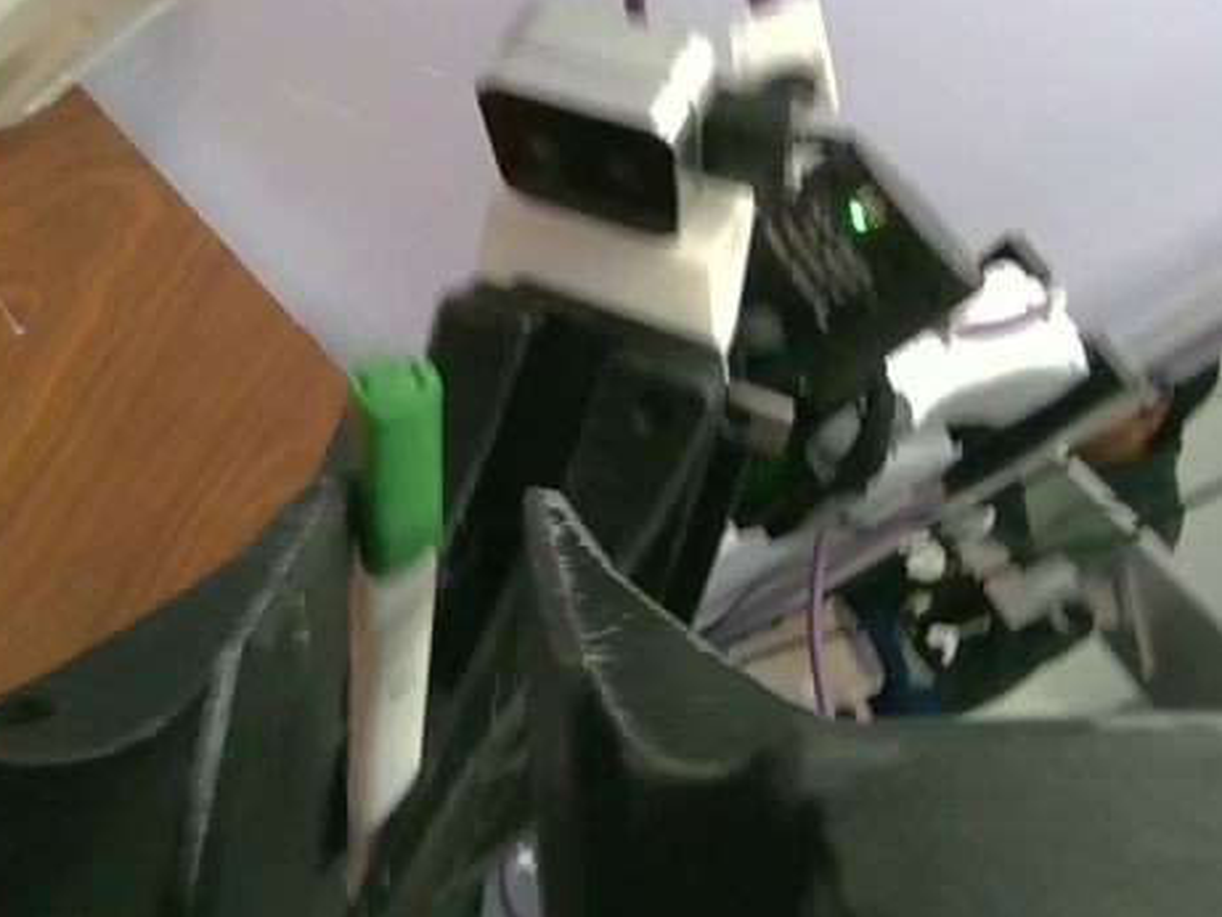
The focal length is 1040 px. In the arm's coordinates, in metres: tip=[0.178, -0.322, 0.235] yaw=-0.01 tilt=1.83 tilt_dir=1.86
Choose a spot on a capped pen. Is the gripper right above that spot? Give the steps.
Capped pen: pixel (390, 666)
Where the gripper would land: (434, 513)
Error right in the picture: about 0.016 m, after correcting for the viewing angle (in raw pixels, the point is left of the landing spot)
Error up in the picture: about -0.002 m
Picture right, in the arm's axes = (cos(yaw), sin(yaw)) = (cos(-0.01), sin(-0.01)) = (1.000, -0.010)
Picture up, in the arm's axes = (-sin(yaw), cos(yaw)) = (0.010, 1.000)
Move = error right * picture right + error up * picture up = 0.016 * (1.000, -0.010) + (-0.002) * (0.010, 1.000) = (0.016, -0.002) m
New position = tip + move = (0.178, -0.322) + (0.016, -0.002) = (0.194, -0.324) m
Length of the move = sqrt(0.016^2 + (-0.002)^2) = 0.016 m
Lined up (within 0.02 m)? 0.016 < 0.02, so yes
